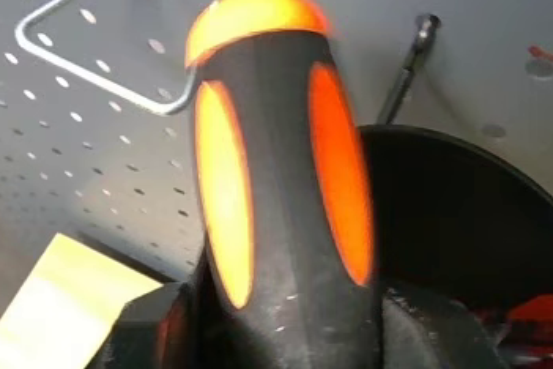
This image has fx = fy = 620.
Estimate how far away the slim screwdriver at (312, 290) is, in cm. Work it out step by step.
True size ≈ 2.3 cm
Edge pixels: (223, 302), (376, 283)
Size in pixels = sqrt((376 - 223)^2 + (302 - 283)^2) = 154 px
Depth = focal length * true size / size in pixels = 620 * 2.3 / 154 = 9.3 cm
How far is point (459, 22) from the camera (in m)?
0.15
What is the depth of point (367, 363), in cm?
8.8
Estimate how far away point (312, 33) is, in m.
0.10
